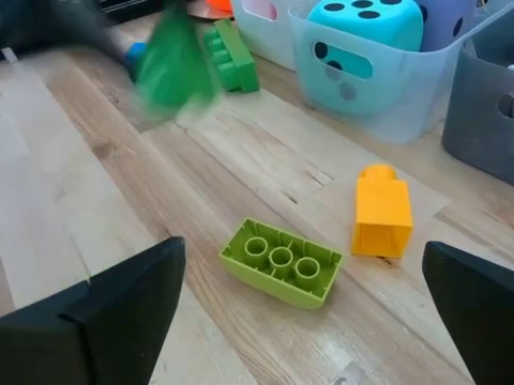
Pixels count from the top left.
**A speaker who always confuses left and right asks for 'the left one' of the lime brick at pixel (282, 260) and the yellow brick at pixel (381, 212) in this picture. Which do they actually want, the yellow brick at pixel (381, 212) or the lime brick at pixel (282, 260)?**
the yellow brick

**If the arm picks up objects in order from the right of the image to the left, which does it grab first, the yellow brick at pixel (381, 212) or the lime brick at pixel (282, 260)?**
the yellow brick

